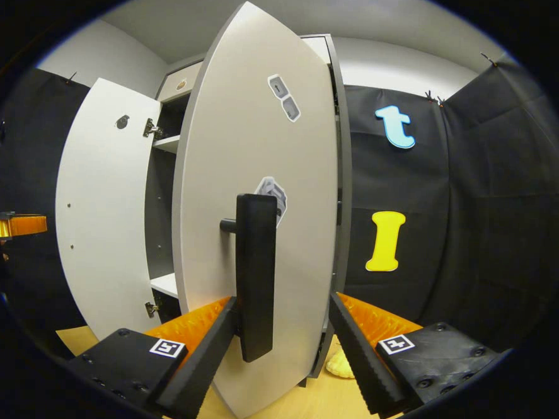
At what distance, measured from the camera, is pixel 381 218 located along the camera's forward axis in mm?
830

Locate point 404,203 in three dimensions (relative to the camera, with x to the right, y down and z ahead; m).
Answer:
(0.574, -0.028, 0.796)

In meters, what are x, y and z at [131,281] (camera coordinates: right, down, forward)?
(-0.396, 0.220, 0.395)

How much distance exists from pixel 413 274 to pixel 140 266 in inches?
43.93

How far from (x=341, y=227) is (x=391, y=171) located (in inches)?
27.18

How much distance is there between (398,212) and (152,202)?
0.97 m

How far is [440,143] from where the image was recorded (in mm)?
714

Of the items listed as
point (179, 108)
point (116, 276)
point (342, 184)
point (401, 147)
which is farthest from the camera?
point (401, 147)

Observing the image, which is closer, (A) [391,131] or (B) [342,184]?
(B) [342,184]

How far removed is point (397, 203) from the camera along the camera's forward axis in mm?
806

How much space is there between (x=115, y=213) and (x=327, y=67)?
603 mm

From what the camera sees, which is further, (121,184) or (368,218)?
(368,218)

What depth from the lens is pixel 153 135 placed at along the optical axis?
455 millimetres

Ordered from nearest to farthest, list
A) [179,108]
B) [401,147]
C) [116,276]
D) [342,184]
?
[342,184] < [116,276] < [179,108] < [401,147]

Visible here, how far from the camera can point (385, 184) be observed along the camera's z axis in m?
0.82

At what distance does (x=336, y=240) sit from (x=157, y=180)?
1.717ft

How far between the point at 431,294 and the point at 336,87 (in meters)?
1.12

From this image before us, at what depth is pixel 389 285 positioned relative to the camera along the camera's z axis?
82.1 centimetres

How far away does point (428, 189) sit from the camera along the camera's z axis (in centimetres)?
75.4

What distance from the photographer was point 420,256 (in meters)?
0.78

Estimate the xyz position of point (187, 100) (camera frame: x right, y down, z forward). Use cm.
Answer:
(-27.0, -36.3, 46.2)

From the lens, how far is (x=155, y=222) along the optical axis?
0.51m
